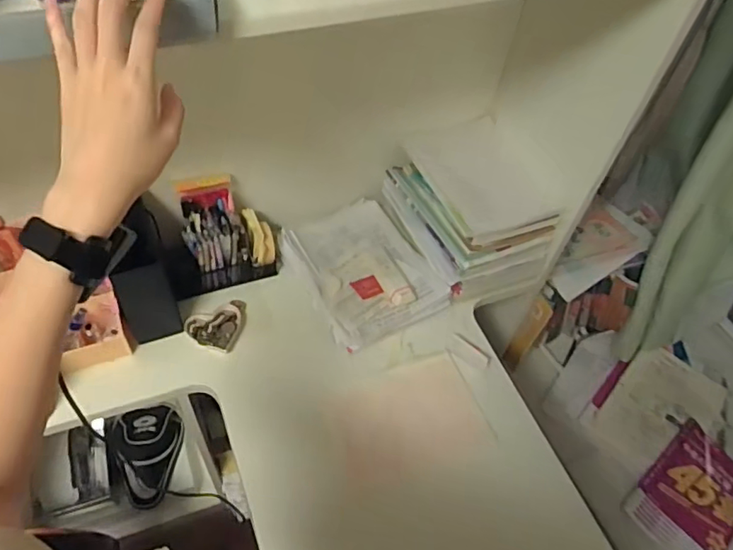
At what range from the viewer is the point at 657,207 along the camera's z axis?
1.63m

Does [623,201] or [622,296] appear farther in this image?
[623,201]

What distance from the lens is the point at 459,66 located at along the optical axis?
1152mm

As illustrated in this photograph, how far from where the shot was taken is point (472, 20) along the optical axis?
1.10 meters

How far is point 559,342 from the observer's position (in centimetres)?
155.5

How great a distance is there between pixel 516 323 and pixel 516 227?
36.9cm

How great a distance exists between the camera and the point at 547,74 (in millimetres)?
1025

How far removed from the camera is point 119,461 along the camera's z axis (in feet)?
4.51

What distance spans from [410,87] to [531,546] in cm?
91.8

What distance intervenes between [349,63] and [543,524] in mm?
968

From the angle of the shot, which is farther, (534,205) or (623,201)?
(623,201)

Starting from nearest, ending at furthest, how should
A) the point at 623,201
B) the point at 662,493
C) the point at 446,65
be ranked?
the point at 446,65 → the point at 662,493 → the point at 623,201

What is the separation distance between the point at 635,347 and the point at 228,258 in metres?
1.08

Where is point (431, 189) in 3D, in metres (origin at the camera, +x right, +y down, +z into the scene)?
(0.123, -0.165, 1.089)

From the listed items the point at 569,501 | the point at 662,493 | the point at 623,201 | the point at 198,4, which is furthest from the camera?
the point at 623,201

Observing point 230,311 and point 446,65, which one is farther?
point 446,65

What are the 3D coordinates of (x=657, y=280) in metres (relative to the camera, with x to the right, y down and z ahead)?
(0.690, 0.016, 1.350)

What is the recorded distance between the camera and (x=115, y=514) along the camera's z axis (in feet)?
4.37

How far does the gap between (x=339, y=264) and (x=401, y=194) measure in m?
0.19

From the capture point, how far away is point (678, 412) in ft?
4.73

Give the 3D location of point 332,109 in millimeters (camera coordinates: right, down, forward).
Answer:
(-77, -361, 1224)

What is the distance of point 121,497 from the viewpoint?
1.35m

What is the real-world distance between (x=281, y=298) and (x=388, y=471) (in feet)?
1.23
